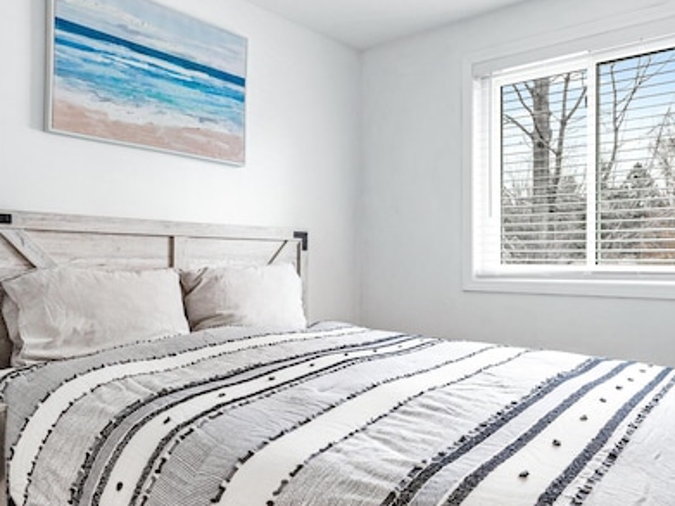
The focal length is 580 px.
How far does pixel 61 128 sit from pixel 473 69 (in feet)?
7.20

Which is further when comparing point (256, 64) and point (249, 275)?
point (256, 64)

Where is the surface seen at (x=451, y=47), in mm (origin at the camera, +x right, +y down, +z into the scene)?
(671, -1197, 3466)

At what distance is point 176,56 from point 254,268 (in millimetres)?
1069

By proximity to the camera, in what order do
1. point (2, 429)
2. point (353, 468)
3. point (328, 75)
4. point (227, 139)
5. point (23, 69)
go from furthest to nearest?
1. point (328, 75)
2. point (227, 139)
3. point (23, 69)
4. point (2, 429)
5. point (353, 468)

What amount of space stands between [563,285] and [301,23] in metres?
2.12

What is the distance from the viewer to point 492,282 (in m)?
3.22

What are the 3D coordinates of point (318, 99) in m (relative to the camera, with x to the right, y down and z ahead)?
(-0.11, -0.94, 3.63)

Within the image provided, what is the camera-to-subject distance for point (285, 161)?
11.2ft

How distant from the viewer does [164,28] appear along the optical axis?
110 inches

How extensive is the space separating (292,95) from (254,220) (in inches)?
31.6

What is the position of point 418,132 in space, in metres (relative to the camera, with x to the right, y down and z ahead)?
(0.50, -0.74, 3.60)

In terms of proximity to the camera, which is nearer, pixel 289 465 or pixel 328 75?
pixel 289 465

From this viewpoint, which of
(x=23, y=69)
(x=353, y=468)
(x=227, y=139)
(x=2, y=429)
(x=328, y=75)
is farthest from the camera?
(x=328, y=75)

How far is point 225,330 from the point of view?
2250 millimetres

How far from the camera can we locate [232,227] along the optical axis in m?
3.00

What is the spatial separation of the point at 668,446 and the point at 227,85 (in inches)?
103

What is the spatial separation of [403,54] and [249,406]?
2895mm

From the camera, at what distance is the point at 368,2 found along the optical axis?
322 cm

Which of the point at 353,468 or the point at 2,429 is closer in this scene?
the point at 353,468

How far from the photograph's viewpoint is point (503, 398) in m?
1.47

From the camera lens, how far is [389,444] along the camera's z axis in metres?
1.14

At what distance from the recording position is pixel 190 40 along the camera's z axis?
2.90 meters
